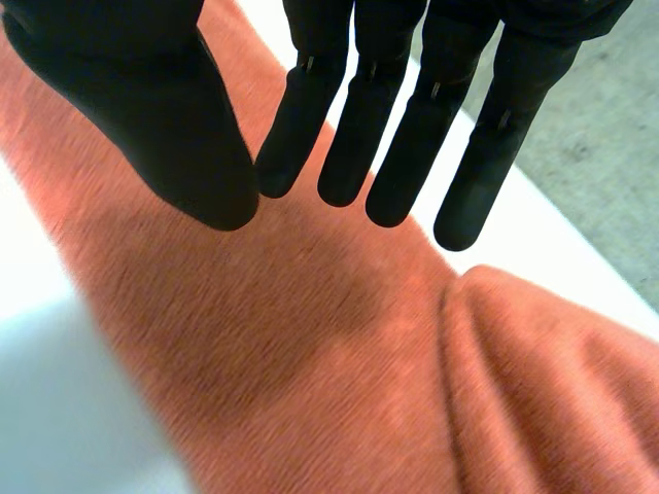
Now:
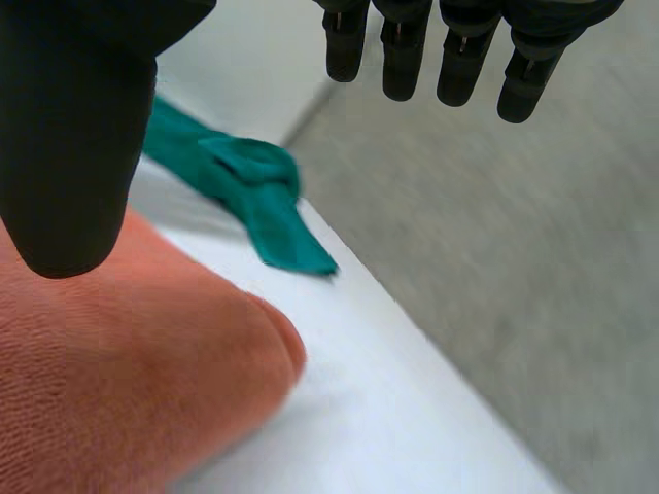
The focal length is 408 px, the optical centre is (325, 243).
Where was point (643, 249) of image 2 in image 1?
out of view
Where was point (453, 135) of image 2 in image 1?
out of view
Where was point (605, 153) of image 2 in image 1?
out of view
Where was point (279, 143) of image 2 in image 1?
out of view
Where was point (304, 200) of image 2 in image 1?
out of view
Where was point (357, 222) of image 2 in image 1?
out of view
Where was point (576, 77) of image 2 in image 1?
out of view
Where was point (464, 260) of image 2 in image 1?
out of view
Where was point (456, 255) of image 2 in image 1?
out of view
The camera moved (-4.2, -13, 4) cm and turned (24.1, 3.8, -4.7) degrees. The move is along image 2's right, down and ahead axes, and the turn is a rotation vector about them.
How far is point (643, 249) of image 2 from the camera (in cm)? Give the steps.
Same point in image 1: out of view, so can't triangulate
Depth ≈ 54.1 cm
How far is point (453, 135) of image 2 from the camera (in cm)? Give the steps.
Same point in image 1: out of view, so can't triangulate
Depth ≈ 71.5 cm
